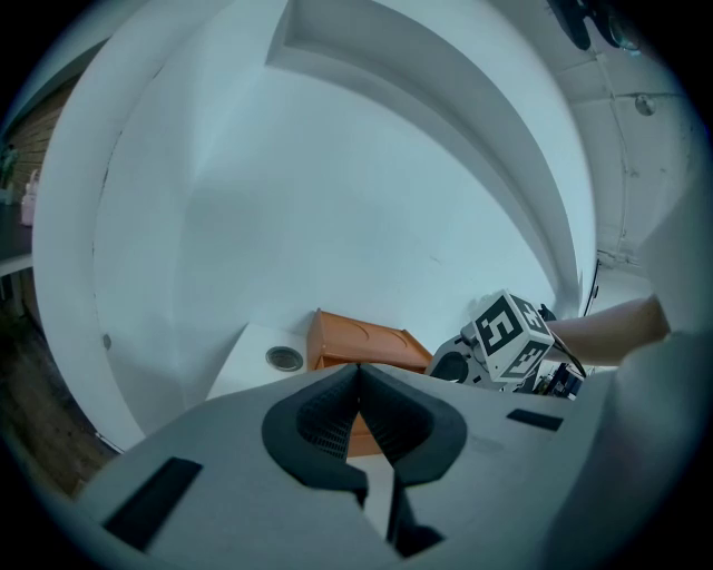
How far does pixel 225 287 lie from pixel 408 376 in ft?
1.258

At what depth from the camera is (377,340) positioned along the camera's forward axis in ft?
1.148

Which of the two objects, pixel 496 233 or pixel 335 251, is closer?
pixel 335 251

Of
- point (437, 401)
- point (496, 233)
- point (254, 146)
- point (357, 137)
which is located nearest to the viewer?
point (437, 401)

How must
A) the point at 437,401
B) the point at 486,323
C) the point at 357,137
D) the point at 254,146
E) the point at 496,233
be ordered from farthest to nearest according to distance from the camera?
the point at 496,233
the point at 357,137
the point at 254,146
the point at 486,323
the point at 437,401

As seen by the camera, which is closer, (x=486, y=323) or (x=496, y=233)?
(x=486, y=323)

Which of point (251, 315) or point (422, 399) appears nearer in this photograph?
point (422, 399)

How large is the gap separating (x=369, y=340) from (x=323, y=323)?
10.0cm

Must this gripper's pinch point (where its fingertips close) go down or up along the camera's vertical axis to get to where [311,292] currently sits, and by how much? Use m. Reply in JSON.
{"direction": "up", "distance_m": 0.035}

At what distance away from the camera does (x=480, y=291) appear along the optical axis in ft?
1.751

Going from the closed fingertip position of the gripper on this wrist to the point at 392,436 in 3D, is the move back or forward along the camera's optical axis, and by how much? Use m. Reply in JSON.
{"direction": "back", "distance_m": 0.041}

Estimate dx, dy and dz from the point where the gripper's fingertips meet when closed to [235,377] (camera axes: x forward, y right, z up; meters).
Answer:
(0.090, -0.191, -0.088)

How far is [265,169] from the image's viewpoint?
27.2 cm

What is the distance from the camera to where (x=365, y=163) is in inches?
12.71

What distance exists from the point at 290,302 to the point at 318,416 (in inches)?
12.55

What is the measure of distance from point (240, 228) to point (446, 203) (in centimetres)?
50.2

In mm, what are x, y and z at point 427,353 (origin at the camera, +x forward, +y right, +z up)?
(354, 159, -160)

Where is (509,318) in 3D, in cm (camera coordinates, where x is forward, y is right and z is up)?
(14.3, 16.4, -3.8)

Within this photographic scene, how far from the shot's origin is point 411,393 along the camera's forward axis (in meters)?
0.068

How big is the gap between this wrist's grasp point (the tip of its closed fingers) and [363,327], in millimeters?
276

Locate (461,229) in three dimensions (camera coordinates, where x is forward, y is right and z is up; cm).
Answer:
(44.1, 30.8, 16.0)

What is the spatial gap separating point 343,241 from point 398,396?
1.062ft

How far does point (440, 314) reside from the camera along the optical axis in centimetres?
49.7

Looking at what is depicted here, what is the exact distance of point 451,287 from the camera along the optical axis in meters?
0.483

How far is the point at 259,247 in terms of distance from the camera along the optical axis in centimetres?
30.9

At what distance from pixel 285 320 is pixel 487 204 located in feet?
2.285

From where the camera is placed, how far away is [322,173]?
0.305m
